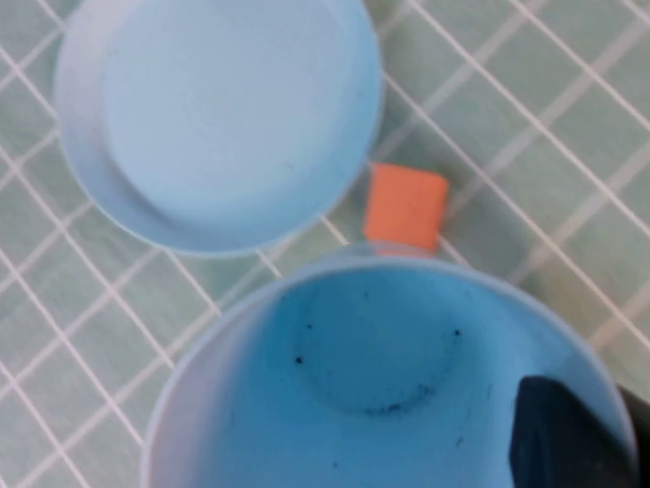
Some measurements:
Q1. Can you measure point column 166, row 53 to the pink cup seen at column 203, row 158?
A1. pink cup not found

Q2. Do you have the orange cube in sight? (yes/no)
A2. yes

Q3. What is the depth value of point column 515, row 150?
A3. 0.355 metres

Q4. Okay, point column 24, row 183 versus point column 625, row 256: which one's closer to the camera?
A4. point column 625, row 256

